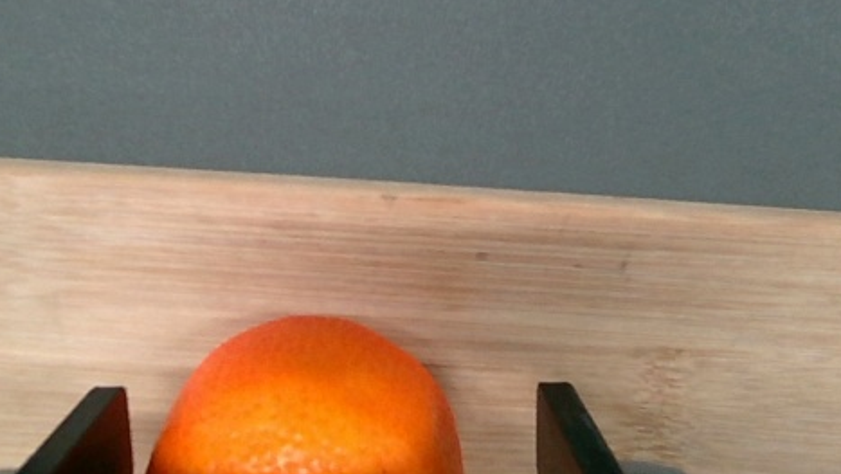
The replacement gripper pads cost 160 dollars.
**What is the Euclidean distance from the gripper fingertips to the board at (339, 265)? Round it. Don't use digits.**
Four centimetres.

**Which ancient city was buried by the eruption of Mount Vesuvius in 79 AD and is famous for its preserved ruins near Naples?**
The city was Pompeii.

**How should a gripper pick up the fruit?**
Gently, without squeezing too hard

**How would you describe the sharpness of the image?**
Slightly soft and grainy

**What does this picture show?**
A round orange fruit sits on a light wooden surface between two dark gripper fingers, with a plain grey area behind.

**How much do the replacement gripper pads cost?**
The replacement gripper pads cost 160 dollars.

